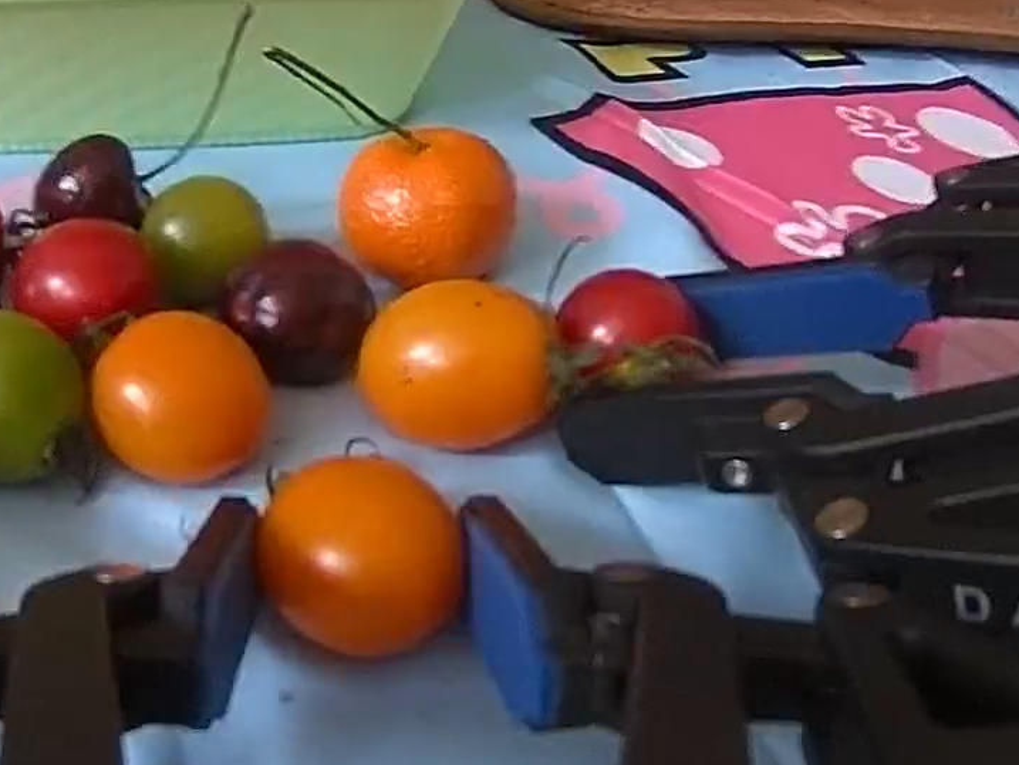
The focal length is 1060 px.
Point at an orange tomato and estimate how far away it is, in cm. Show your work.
Location: (358, 556)
Opposite edges: (355, 456), (366, 660)
Span in pixels = sqrt((366 - 355)**2 + (660 - 456)**2) = 204 px
Physical span ~ 2.9 cm
Depth = focal length * physical span / span in pixels = 1060 * 2.9 / 204 = 15.1 cm
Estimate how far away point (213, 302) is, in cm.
21.1
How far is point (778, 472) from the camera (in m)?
0.15
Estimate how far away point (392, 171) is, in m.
0.22
